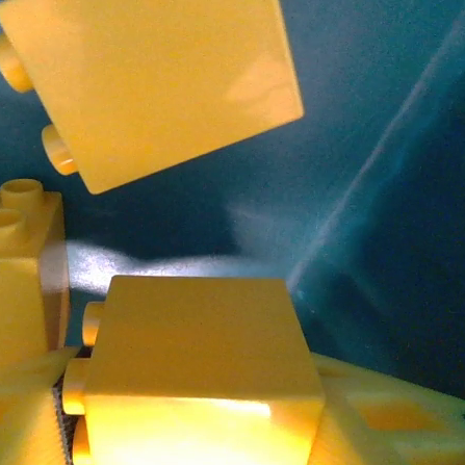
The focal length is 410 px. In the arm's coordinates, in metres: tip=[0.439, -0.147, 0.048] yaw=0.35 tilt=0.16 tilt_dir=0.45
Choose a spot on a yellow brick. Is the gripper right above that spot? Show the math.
Yellow brick: pixel (192, 376)
Where the gripper would land: (183, 368)
Offset right in the picture ≈ -0.001 m
Offset up in the picture ≈ 0.018 m
Picture right, in the arm's axes = (cos(yaw), sin(yaw)) = (cos(0.35), sin(0.35)) = (0.939, 0.343)
Picture up, in the arm's axes = (-sin(yaw), cos(yaw)) = (-0.343, 0.939)
Move = offset right × picture right + offset up × picture up = -0.001 × (0.939, 0.343) + 0.018 × (-0.343, 0.939) = (-0.007, 0.017) m
Target = tip + move = (0.439, -0.147) + (-0.007, 0.017) = (0.432, -0.130) m
Distance to move = √((-0.007)² + 0.017²) = 0.018 m
Lined up (within 0.02 m)? 0.018 < 0.02, so yes
